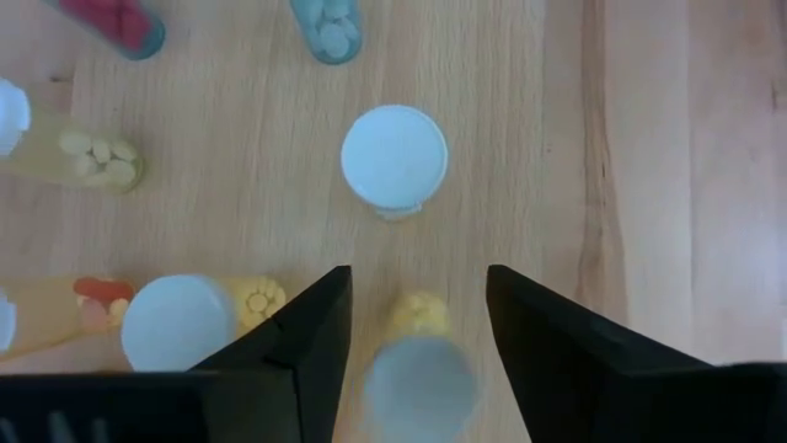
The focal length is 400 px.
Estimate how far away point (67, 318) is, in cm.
12.6
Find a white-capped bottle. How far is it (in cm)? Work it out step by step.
Position in the image: (394, 156)
Opposite edges: (354, 121), (434, 192)
Apparent size = √((434 − 354)² + (192 − 121)²) = 107 px
Actual size ≈ 2.6 cm
Distance from the camera = focal length × actual size ÷ apparent size = 400 × 2.6 ÷ 107 = 9.7 cm
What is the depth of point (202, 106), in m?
0.163
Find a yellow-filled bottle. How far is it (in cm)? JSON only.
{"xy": [418, 368], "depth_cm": 9.2}
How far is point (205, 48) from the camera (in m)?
0.165
